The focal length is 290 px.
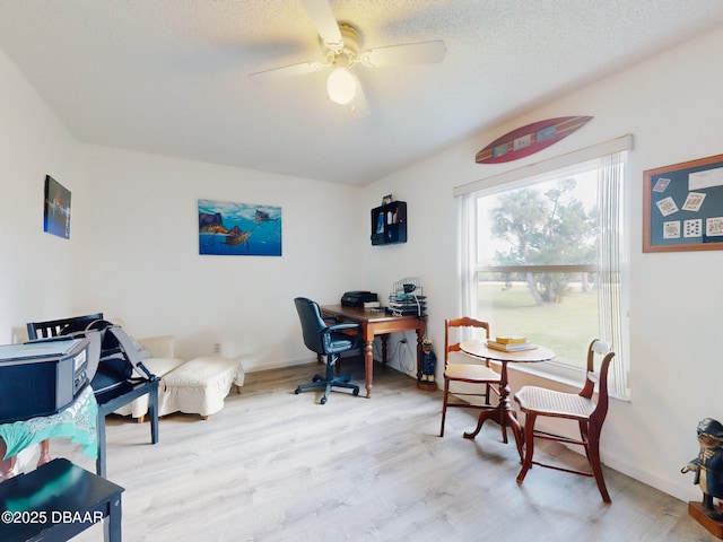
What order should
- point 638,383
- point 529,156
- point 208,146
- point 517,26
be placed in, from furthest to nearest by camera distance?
point 208,146 → point 529,156 → point 638,383 → point 517,26

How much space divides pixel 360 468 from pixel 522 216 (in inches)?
86.1

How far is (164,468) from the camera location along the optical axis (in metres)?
1.79

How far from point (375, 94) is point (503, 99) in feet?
2.93

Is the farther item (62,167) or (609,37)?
(62,167)

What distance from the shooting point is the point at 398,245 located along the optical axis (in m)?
3.55

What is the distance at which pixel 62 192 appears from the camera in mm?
2326

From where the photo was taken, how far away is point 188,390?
92.7 inches

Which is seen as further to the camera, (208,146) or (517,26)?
(208,146)

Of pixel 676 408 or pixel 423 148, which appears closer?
pixel 676 408

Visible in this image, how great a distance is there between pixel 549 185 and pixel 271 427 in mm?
2793

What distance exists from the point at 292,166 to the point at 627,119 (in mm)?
2885

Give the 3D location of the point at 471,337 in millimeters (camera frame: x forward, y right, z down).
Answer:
(2742, 1027, 616)

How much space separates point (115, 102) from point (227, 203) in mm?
1346

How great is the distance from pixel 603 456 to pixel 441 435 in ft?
3.23

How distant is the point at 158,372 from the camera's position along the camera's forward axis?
7.93 feet

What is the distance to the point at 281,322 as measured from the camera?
3.66 meters

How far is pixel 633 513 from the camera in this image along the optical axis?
1.46m

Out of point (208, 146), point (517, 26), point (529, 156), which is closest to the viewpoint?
point (517, 26)

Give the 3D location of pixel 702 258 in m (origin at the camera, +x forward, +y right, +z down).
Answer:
(1.49, 1.73, -0.07)

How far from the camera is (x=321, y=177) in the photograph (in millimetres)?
3785

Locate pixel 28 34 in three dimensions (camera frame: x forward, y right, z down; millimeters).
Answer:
(1466, -1658, -1179)

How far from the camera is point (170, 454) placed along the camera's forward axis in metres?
1.92
